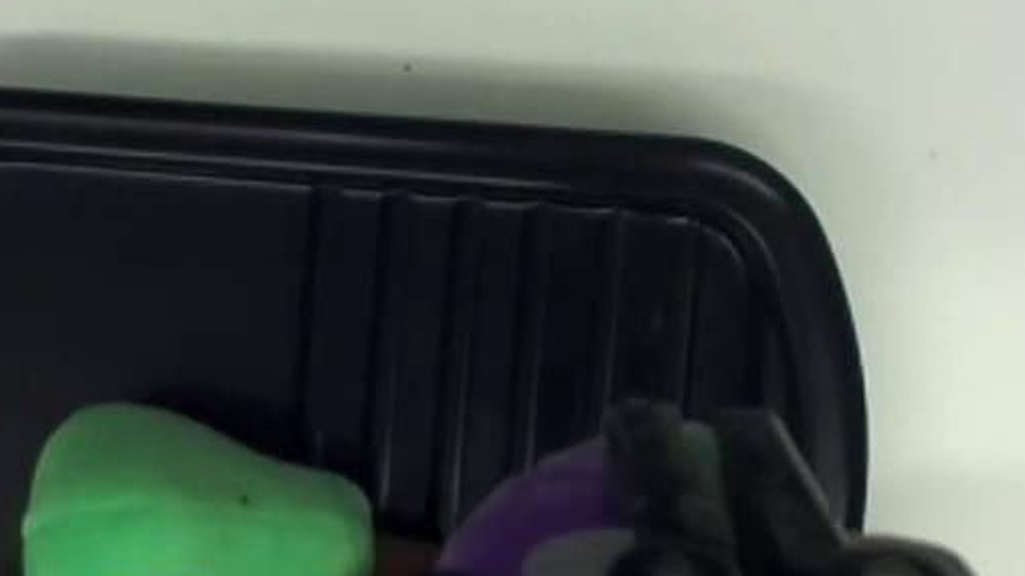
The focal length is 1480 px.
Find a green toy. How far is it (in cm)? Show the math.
Position in the image: (187, 560)
Edges: (21, 555), (377, 555)
Apparent size = 377 - 21 = 356 px
True size ~ 7.8 cm
Depth = focal length * true size / apparent size = 1480 * 7.8 / 356 = 32.4 cm
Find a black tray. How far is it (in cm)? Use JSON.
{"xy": [106, 267], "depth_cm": 37.6}
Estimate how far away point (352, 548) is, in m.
0.33
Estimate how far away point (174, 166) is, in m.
0.36
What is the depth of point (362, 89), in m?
0.37
